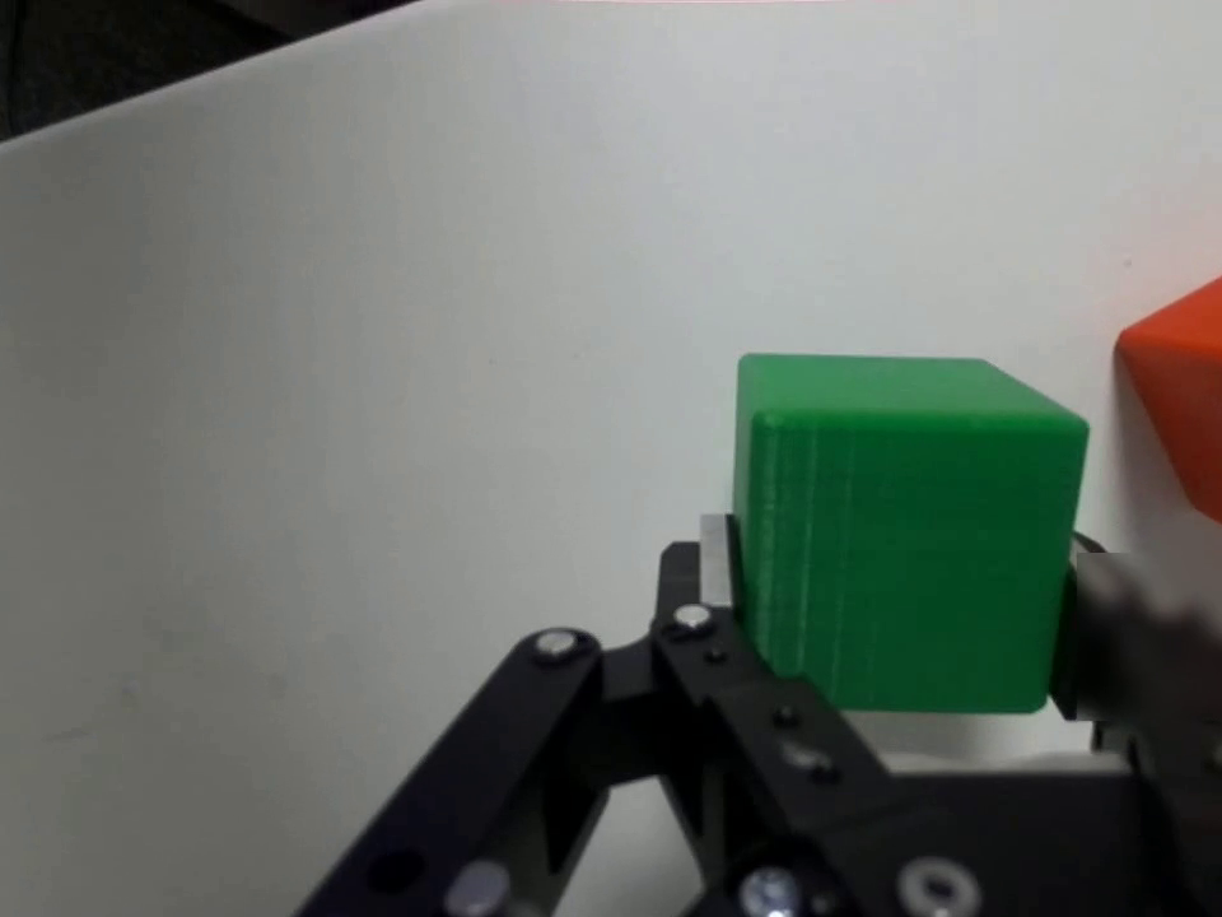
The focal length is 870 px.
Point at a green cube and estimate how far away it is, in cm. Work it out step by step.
Pixel: (908, 456)
Edge pixels: (738, 528), (1069, 539)
Span in the image = √((1069 − 738)² + (539 − 528)²) = 331 px
Real span ≈ 5.2 cm
Depth = focal length × real span / span in the image = 870 × 5.2 / 331 = 13.7 cm
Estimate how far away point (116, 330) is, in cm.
20.1
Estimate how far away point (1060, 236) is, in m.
0.20
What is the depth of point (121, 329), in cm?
20.0
